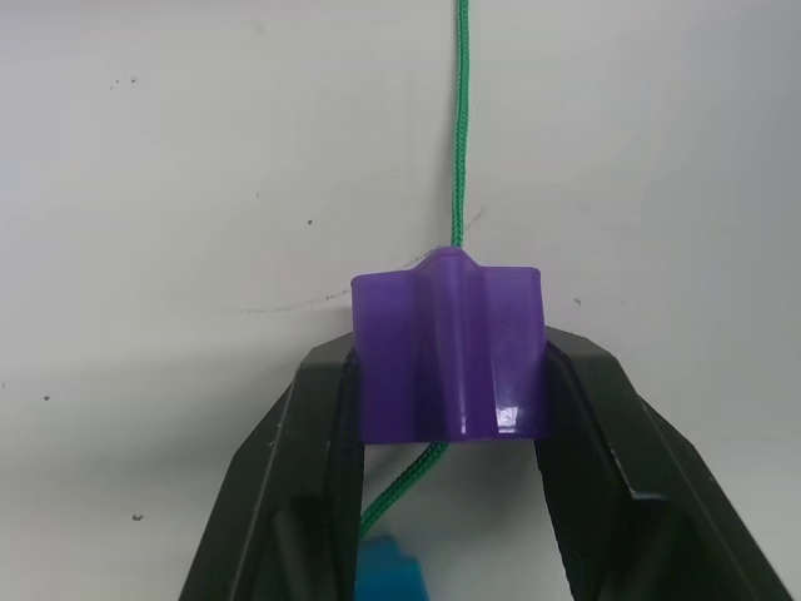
| gripper opening for the purple block at pixel (449, 344) | 1.3 inches. |
| camera-to-bright blue block at pixel (389, 577) distance | 3.4 inches. |
| measured depth of the purple block at pixel (449, 344) | 3.0 inches. |
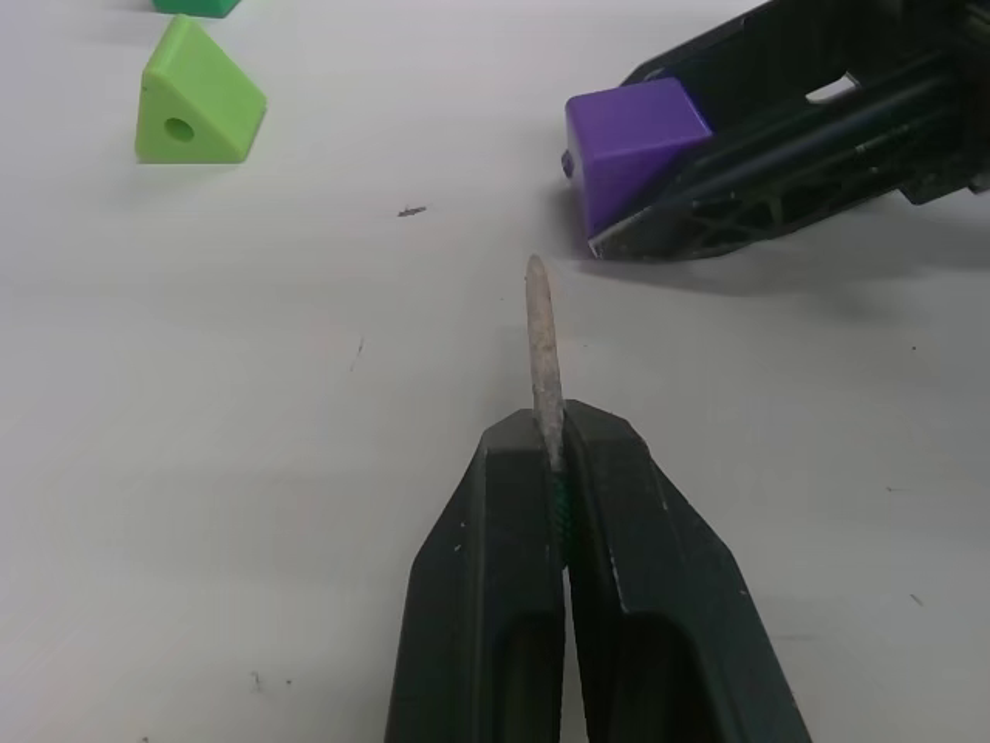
| gripper opening for the light green block | 1.5 inches. |
| camera-to-light green block distance | 6.5 inches. |
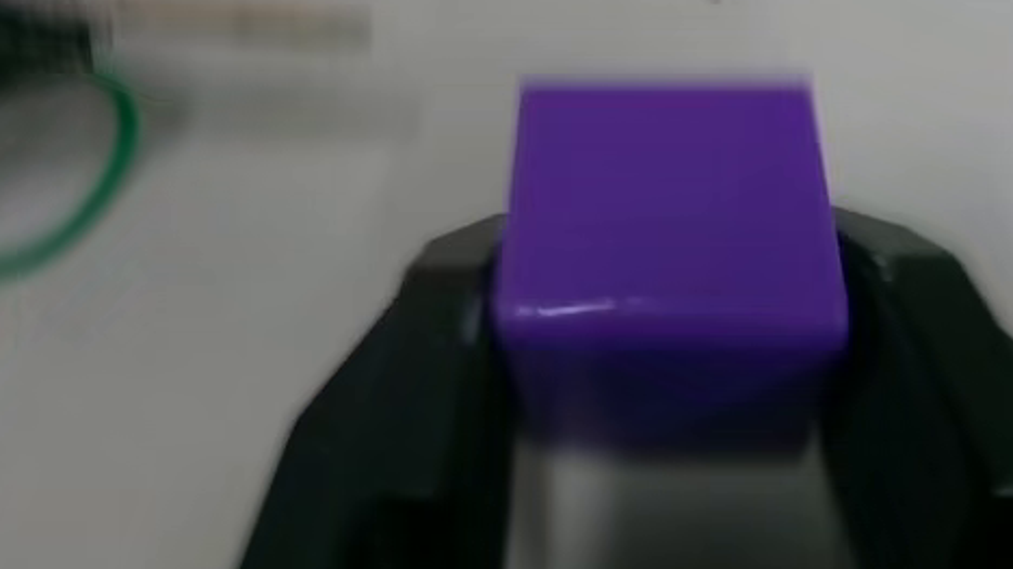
| camera-to-purple block distance | 3.0 inches. |
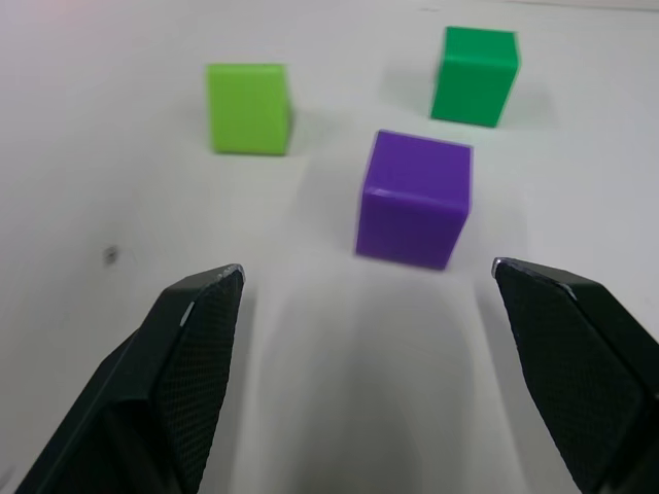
| camera-to-purple plastic cube distance | 4.3 inches. |
